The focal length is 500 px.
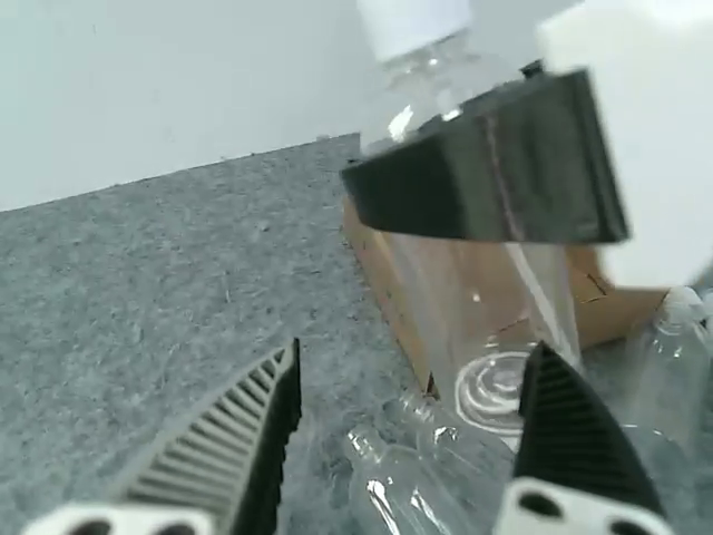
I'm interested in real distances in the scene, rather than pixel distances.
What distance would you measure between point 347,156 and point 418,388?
221mm

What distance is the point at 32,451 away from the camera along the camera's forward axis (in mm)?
249

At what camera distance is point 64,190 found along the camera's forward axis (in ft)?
1.330

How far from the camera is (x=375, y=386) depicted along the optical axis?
269 mm

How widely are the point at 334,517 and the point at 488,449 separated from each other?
79 millimetres

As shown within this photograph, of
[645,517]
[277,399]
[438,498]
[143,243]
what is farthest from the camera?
[143,243]

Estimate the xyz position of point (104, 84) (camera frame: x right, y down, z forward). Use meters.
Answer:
(-0.184, -0.138, 0.371)

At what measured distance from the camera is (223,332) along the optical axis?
29.5cm

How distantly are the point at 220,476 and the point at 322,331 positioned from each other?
212mm

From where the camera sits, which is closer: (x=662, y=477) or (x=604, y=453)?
(x=604, y=453)

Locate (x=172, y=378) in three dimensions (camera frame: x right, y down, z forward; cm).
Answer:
(-10.0, 5.8, 27.6)

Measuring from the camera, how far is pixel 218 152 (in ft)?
1.423

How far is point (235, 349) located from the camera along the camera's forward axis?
0.287 meters

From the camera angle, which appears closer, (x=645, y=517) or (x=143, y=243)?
(x=645, y=517)

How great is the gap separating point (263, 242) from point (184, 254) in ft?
0.175

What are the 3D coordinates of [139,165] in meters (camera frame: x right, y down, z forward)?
(-0.177, -0.088, 0.416)

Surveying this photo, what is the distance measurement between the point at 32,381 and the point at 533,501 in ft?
0.945

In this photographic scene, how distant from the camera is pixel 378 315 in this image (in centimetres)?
30.1

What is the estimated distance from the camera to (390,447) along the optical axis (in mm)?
245

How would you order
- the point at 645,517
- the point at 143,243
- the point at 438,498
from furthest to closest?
1. the point at 143,243
2. the point at 438,498
3. the point at 645,517

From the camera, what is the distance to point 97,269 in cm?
33.6

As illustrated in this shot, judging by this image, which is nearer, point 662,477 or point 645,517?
point 645,517

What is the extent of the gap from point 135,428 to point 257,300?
0.319 feet
